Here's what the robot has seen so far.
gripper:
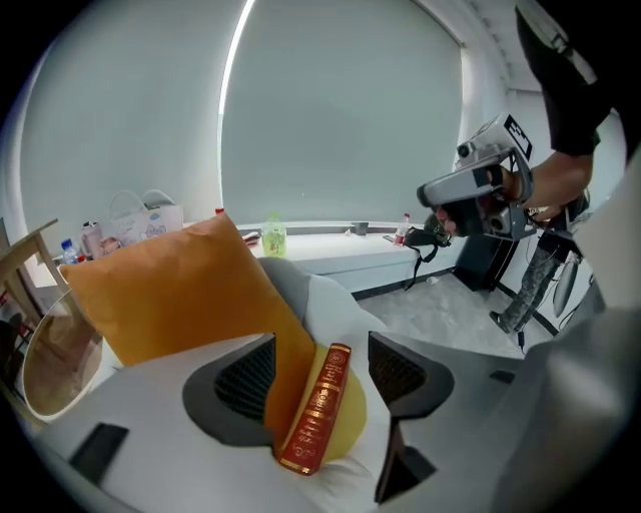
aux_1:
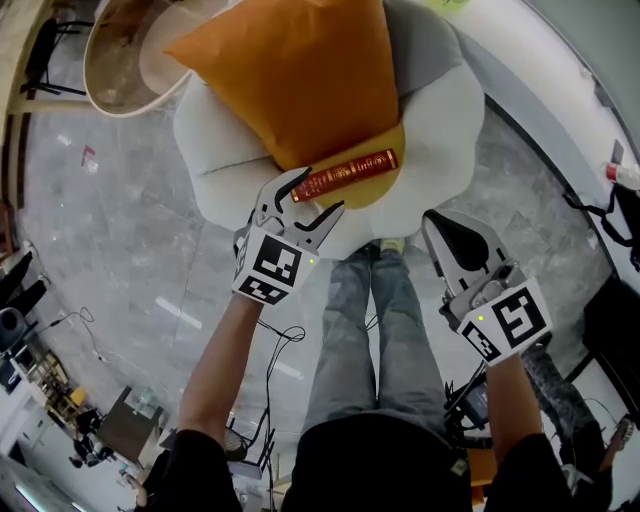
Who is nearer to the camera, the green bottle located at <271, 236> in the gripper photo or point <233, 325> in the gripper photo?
point <233, 325> in the gripper photo
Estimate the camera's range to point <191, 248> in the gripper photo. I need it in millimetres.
approximately 235 mm
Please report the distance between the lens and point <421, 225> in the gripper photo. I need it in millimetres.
approximately 1190 mm
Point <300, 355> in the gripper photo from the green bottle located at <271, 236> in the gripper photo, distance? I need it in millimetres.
approximately 449 mm
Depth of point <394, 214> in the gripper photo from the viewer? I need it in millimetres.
approximately 1011 mm
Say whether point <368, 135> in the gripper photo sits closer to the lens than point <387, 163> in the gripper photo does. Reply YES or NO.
YES
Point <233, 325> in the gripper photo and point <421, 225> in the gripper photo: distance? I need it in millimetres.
approximately 1461 mm
